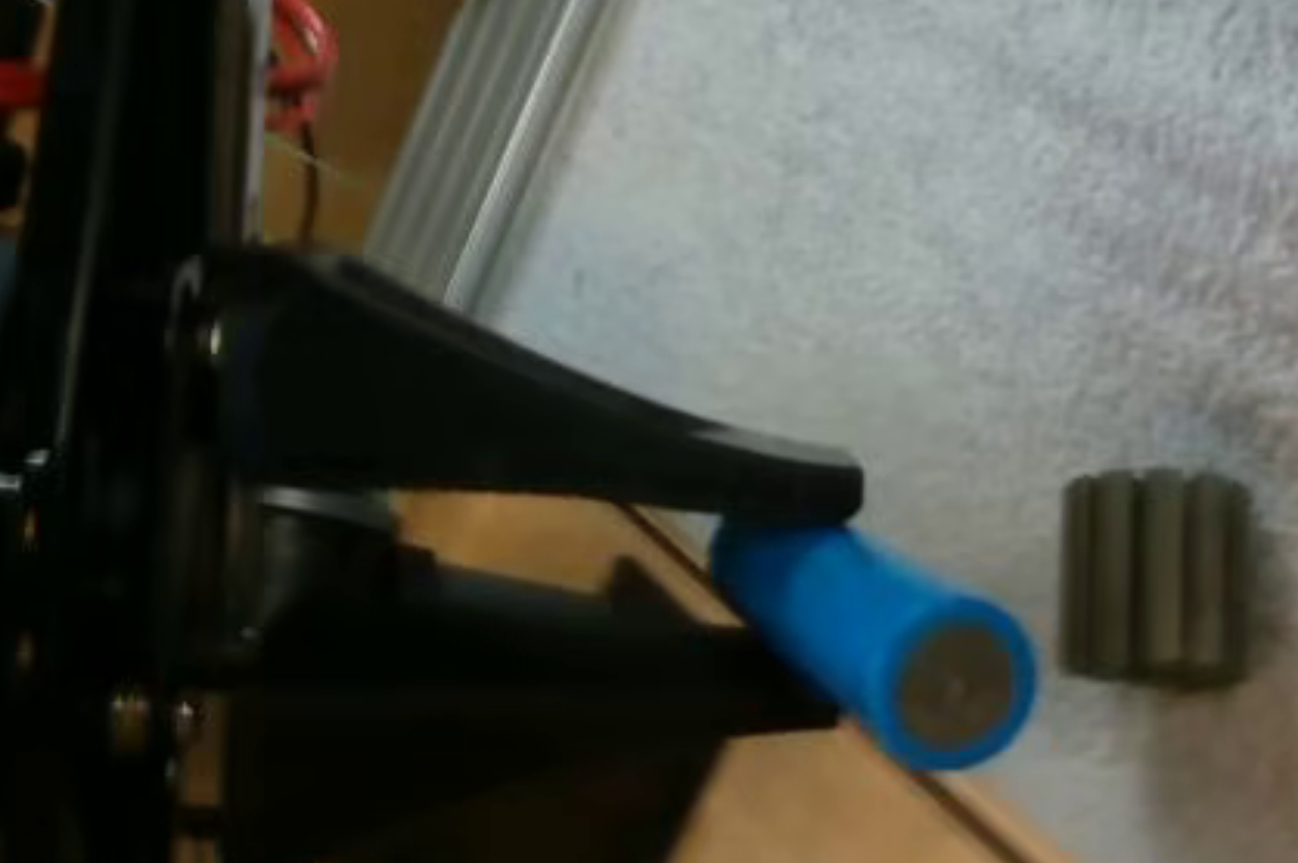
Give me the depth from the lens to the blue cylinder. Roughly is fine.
It's 7 in away.

